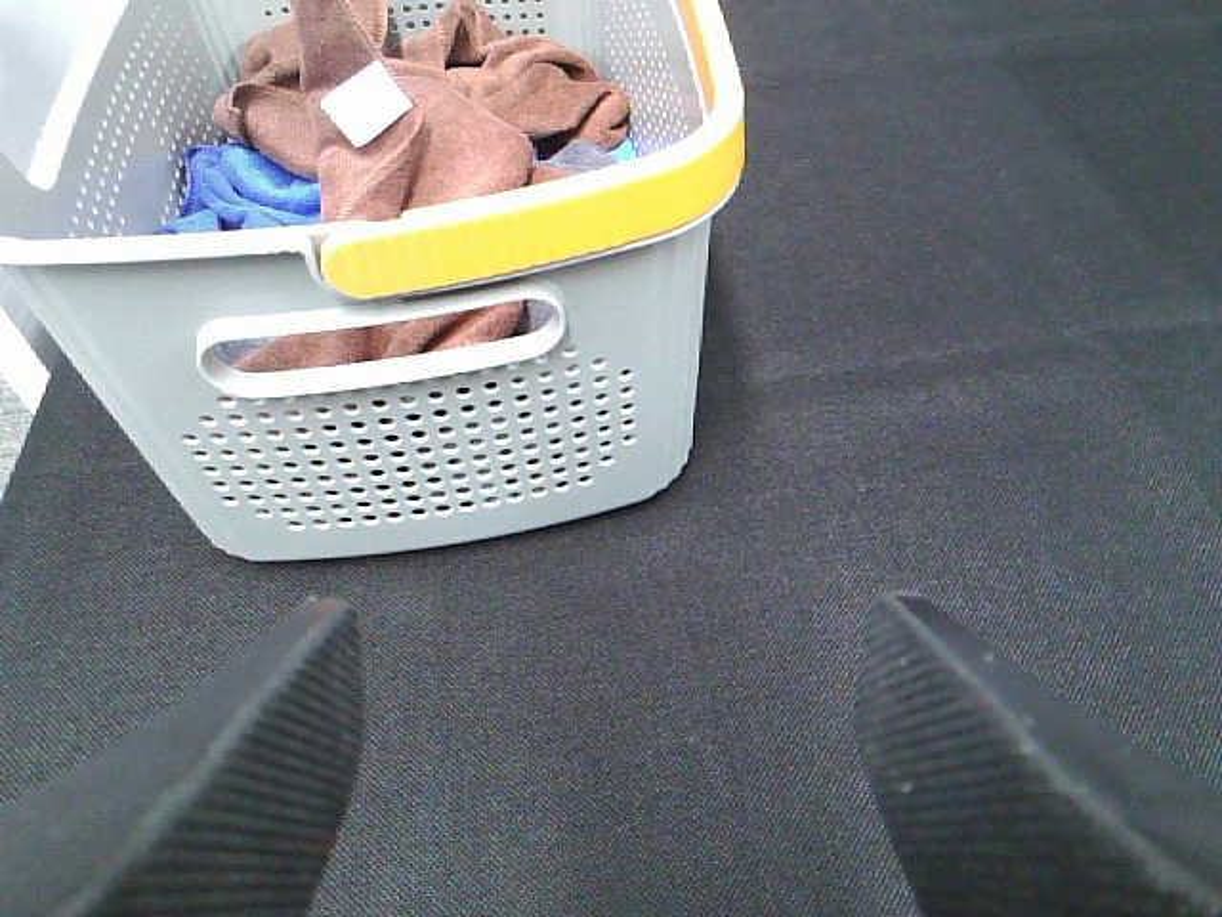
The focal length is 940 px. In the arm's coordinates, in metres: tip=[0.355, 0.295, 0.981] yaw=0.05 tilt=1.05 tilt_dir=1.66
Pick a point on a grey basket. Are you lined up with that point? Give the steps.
Grey basket: pixel (442, 449)
Where the gripper would land if it went straight down: below the image
Error right in the image ≈ -0.074 m
Error up in the image ≈ 0.171 m
Image right, in the arm's axes = (cos(yaw), sin(yaw)) = (cos(0.05), sin(0.05)) = (0.999, 0.050)
Image up, in the arm's axes = (-sin(yaw), cos(yaw)) = (-0.050, 0.999)
Move = error right × image right + error up × image up = -0.074 × (0.999, 0.050) + 0.171 × (-0.050, 0.999) = (-0.082, 0.167) m
New position = tip + move = (0.355, 0.295) + (-0.082, 0.167) = (0.273, 0.462) m
Distance to move = √((-0.082)² + 0.167²) = 0.186 m
Lined up (within 0.02 m)? 0.186 ≥ 0.02, so no
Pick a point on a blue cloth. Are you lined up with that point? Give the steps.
Blue cloth: pixel (239, 186)
Where the gripper would land if it went straight down: below the image
Error right in the image ≈ -0.195 m
Error up in the image ≈ 0.341 m
Image right, in the arm's axes = (cos(yaw), sin(yaw)) = (cos(0.05), sin(0.05)) = (0.999, 0.050)
Image up, in the arm's axes = (-sin(yaw), cos(yaw)) = (-0.050, 0.999)
Move = error right × image right + error up × image up = -0.195 × (0.999, 0.050) + 0.341 × (-0.050, 0.999) = (-0.212, 0.331) m
New position = tip + move = (0.355, 0.295) + (-0.212, 0.331) = (0.143, 0.626) m
Distance to move = √((-0.212)² + 0.331²) = 0.393 m
Lined up (within 0.02 m)? 0.393 ≥ 0.02, so no
